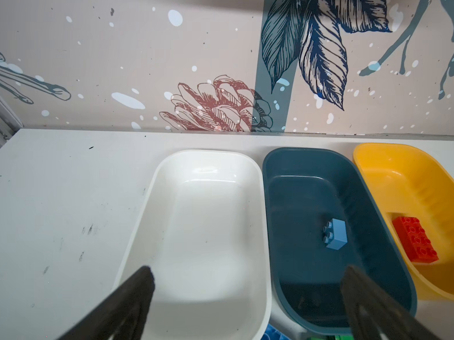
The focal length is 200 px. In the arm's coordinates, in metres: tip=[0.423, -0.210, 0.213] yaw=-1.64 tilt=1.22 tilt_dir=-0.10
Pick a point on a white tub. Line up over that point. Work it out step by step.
White tub: pixel (165, 189)
Where the gripper would land: (228, 325)
Offset right in the picture ≈ -0.112 m
Offset up in the picture ≈ 0.162 m
Picture right, in the arm's axes = (cos(yaw), sin(yaw)) = (cos(-1.64), sin(-1.64)) = (-0.069, -0.998)
Picture up, in the arm's axes = (-sin(yaw), cos(yaw)) = (0.998, -0.069)
Move = offset right * picture right + offset up * picture up = -0.112 * (-0.069, -0.998) + 0.162 * (0.998, -0.069) = (0.169, 0.101) m
New position = tip + move = (0.423, -0.210) + (0.169, 0.101) = (0.592, -0.109) m
Length of the move = sqrt(0.169^2 + 0.101^2) = 0.197 m
Lined up already (within 0.02 m)? 0.197 >= 0.02, so no
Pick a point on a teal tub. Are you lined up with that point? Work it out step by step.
Teal tub: pixel (300, 161)
Where the gripper would land: (228, 325)
Offset right in the picture ≈ 0.120 m
Offset up in the picture ≈ 0.223 m
Picture right, in the arm's axes = (cos(yaw), sin(yaw)) = (cos(-1.64), sin(-1.64)) = (-0.069, -0.998)
Picture up, in the arm's axes = (-sin(yaw), cos(yaw)) = (0.998, -0.069)
Move = offset right * picture right + offset up * picture up = 0.120 * (-0.069, -0.998) + 0.223 * (0.998, -0.069) = (0.214, -0.135) m
New position = tip + move = (0.423, -0.210) + (0.214, -0.135) = (0.637, -0.345) m
Length of the move = sqrt(0.214^2 + (-0.135)^2) = 0.253 m
Lined up (within 0.02 m)? 0.253 >= 0.02, so no
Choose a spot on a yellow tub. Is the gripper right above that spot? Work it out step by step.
Yellow tub: pixel (390, 161)
Where the gripper would land: (228, 325)
Offset right in the picture ≈ 0.320 m
Offset up in the picture ≈ 0.248 m
Picture right, in the arm's axes = (cos(yaw), sin(yaw)) = (cos(-1.64), sin(-1.64)) = (-0.069, -0.998)
Picture up, in the arm's axes = (-sin(yaw), cos(yaw)) = (0.998, -0.069)
Move = offset right * picture right + offset up * picture up = 0.320 * (-0.069, -0.998) + 0.248 * (0.998, -0.069) = (0.225, -0.336) m
New position = tip + move = (0.423, -0.210) + (0.225, -0.336) = (0.648, -0.546) m
Length of the move = sqrt(0.225^2 + (-0.336)^2) = 0.404 m
Lined up (within 0.02 m)? 0.404 >= 0.02, so no
